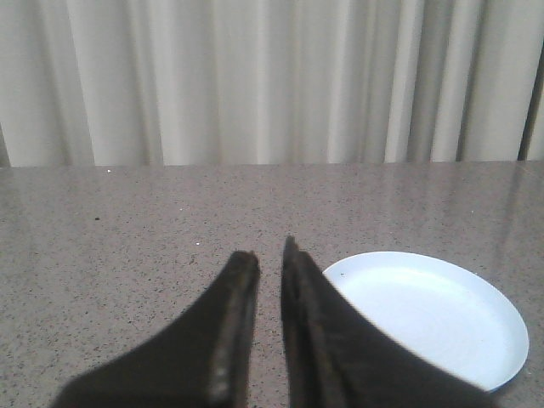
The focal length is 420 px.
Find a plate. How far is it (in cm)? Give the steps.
Location: (430, 315)
Endpoints: (352, 256), (524, 363)
Size in pixels = √((524 - 352)² + (363 - 256)²) = 203 px
Physical size ≈ 18.0 cm
Distance from the camera = focal length · physical size / size in pixels = 420 · 18.0 / 203 = 37.2 cm
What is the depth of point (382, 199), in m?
0.633
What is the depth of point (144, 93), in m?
0.752
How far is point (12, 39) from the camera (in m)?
0.691
